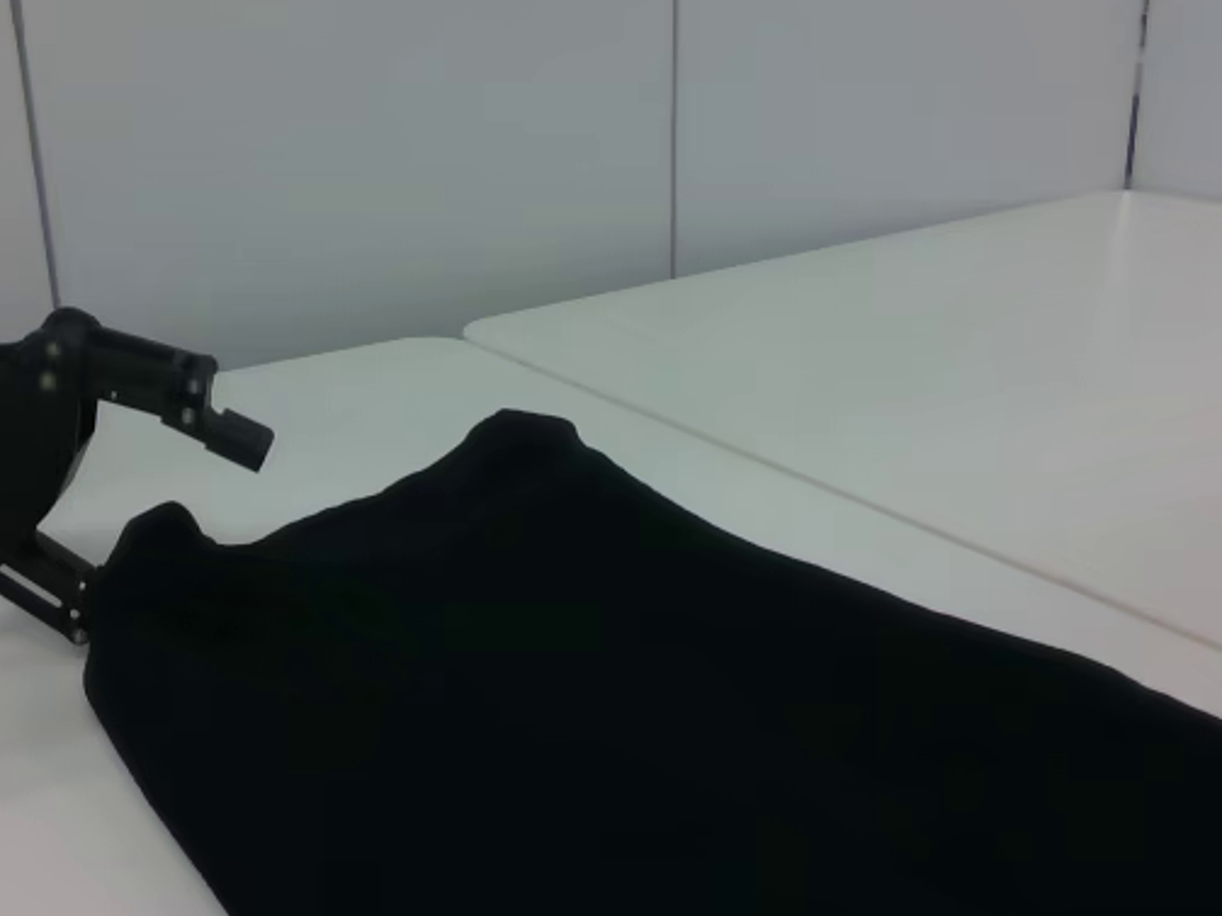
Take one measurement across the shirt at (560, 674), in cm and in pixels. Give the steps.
Actual size ≈ 30.3 cm
Edges: (86, 674), (1121, 674)
Size in pixels = 1121 − 86 = 1035 px
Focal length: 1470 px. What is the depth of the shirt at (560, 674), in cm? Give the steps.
Depth = focal length × actual size ÷ size in pixels = 1470 × 30.3 ÷ 1035 = 43.0 cm
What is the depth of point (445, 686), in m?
0.431
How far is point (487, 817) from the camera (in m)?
0.372
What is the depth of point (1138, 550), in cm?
51.2
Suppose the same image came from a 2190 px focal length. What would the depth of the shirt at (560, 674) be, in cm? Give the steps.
Depth = focal length × actual size ÷ size in pixels = 2190 × 30.3 ÷ 1035 = 64.1 cm
